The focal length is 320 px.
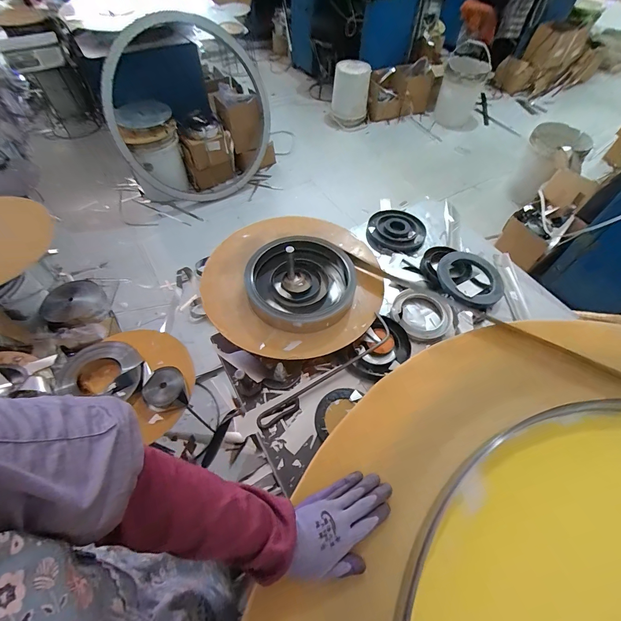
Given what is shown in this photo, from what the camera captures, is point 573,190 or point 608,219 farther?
point 573,190

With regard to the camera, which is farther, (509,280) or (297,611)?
(509,280)

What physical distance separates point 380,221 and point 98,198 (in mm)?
1985

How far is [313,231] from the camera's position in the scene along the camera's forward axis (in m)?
0.80

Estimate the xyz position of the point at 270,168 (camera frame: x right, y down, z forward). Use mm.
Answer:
(-282, -1003, 2294)

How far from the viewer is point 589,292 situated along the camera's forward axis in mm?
1477

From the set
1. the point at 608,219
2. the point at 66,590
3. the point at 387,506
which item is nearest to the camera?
the point at 66,590

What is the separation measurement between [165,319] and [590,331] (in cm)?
163.6

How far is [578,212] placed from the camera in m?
1.62

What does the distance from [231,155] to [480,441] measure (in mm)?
2126

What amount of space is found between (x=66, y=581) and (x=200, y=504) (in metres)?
0.14

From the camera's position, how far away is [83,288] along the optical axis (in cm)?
146.3

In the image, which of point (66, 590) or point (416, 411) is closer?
point (66, 590)

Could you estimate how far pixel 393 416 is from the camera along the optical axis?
551mm

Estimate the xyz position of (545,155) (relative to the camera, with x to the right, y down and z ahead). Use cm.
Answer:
(131.5, -86.9, 181.2)

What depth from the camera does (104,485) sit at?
0.27 meters

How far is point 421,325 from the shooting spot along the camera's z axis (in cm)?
72.0

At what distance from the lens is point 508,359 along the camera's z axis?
0.60 meters

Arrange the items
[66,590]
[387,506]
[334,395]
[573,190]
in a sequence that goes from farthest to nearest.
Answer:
1. [573,190]
2. [334,395]
3. [387,506]
4. [66,590]

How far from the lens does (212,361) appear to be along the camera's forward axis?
1.52 meters

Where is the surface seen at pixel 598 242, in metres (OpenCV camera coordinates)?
(1.225, -0.290, 1.379)

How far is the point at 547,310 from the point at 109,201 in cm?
236.9

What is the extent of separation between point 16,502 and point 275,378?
45.6 cm
